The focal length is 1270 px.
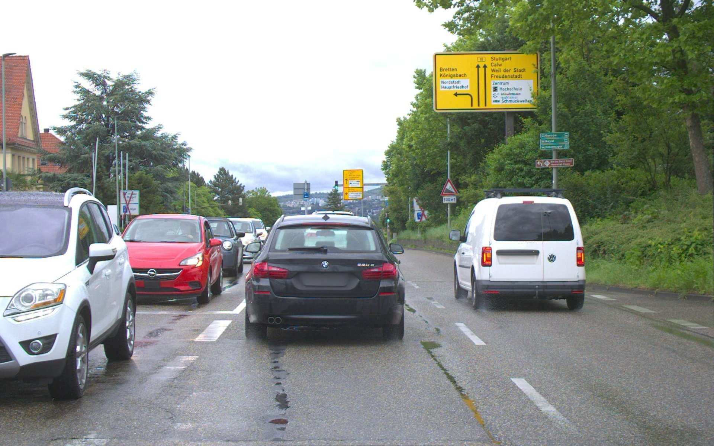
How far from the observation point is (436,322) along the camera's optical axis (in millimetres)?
17388

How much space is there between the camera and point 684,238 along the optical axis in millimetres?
25128

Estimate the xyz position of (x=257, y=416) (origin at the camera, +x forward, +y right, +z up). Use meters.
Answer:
(9.40, -0.72, -1.46)

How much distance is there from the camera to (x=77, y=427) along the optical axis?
29.3 feet

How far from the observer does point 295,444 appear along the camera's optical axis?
8313mm

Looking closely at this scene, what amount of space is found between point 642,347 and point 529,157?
83.1 feet

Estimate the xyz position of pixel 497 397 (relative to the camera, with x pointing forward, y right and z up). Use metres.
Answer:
(10.52, 1.18, -1.47)

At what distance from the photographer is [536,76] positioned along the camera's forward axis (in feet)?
141

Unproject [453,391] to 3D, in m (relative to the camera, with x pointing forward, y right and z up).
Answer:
(10.79, 0.83, -1.46)

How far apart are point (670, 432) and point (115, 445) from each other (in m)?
3.79

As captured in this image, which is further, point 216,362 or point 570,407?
point 216,362

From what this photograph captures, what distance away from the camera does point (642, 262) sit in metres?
25.7

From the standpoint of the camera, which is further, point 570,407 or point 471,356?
point 471,356

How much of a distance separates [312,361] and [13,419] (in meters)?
4.24

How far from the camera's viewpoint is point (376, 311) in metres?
13.4

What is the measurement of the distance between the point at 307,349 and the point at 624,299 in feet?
33.0

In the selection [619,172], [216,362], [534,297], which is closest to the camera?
[216,362]

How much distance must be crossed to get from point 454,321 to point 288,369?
20.2 feet

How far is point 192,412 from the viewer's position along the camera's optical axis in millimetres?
9535

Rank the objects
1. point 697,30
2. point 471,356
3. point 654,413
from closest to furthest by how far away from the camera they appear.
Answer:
point 654,413 → point 471,356 → point 697,30

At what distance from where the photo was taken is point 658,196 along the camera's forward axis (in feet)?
106

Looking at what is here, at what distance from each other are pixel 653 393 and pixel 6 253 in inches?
231

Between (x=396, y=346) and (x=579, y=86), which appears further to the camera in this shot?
(x=579, y=86)
